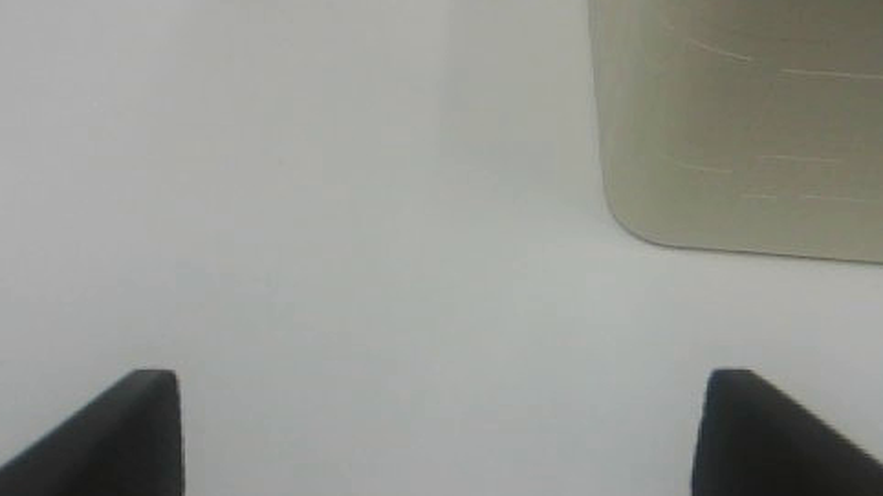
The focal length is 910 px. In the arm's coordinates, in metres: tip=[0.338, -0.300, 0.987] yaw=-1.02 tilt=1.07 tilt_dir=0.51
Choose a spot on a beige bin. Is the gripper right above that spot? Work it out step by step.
Beige bin: at (808, 63)
Spot straight below the gripper: below the picture
Offset right in the picture ~ 0.153 m
Offset up in the picture ~ 0.210 m
Picture right, in the arm's axes = (cos(yaw), sin(yaw)) = (cos(-1.02), sin(-1.02)) = (0.523, -0.852)
Picture up, in the arm's axes = (-sin(yaw), cos(yaw)) = (0.852, 0.523)
Move = offset right * picture right + offset up * picture up = 0.153 * (0.523, -0.852) + 0.210 * (0.852, 0.523) = (0.259, -0.021) m
New position = tip + move = (0.338, -0.300) + (0.259, -0.021) = (0.597, -0.321) m
Length of the move = sqrt(0.259**2 + (-0.021)**2) = 0.260 m
Lined up (within 0.02 m)? 0.260 >= 0.02, so no
